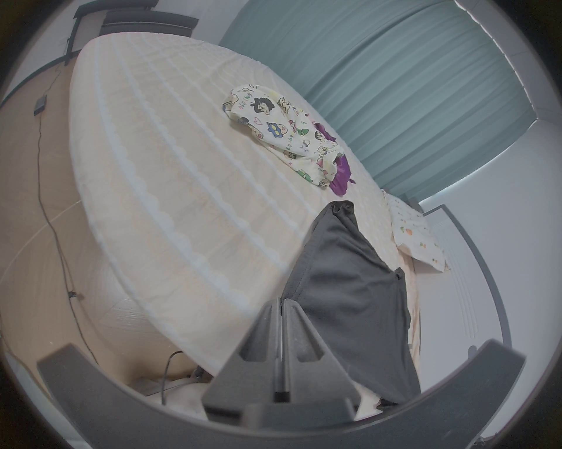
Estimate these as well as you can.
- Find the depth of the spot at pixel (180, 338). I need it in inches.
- 4.5 inches
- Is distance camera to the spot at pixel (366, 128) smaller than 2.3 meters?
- yes
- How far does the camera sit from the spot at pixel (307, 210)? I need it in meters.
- 0.309 meters
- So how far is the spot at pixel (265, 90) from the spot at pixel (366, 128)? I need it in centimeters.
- 138.1 centimeters
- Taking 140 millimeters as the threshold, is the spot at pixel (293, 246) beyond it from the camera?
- yes
